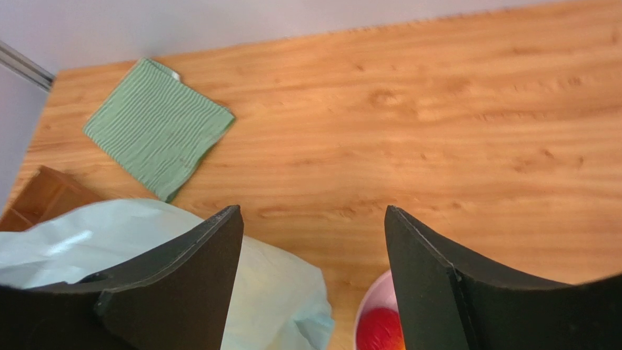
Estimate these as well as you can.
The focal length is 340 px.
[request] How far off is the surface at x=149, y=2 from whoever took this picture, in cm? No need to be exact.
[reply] 59
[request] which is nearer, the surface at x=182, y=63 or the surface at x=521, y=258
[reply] surface at x=521, y=258
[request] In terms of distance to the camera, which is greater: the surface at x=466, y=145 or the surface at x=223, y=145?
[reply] surface at x=223, y=145
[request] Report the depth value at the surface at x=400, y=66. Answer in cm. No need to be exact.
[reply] 56
